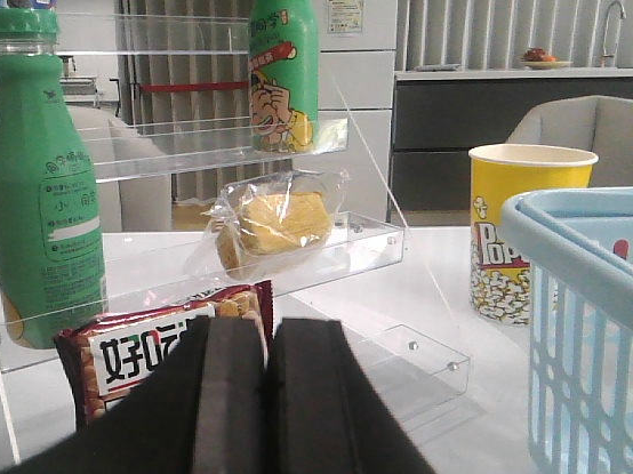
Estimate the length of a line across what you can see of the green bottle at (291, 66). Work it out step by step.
Real size ≈ 6.1 cm
Endpoints: (249, 66), (317, 66)
Size in the image = 317 - 249 = 68 px
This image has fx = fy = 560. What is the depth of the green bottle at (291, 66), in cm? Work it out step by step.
Depth = focal length · real size / size in the image = 560 · 6.1 / 68 = 50.2 cm
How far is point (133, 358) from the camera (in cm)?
33.4
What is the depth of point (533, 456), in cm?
38.3
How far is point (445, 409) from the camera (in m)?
0.46
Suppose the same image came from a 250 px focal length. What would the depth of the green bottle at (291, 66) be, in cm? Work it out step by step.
Depth = focal length · real size / size in the image = 250 · 6.1 / 68 = 22.4 cm
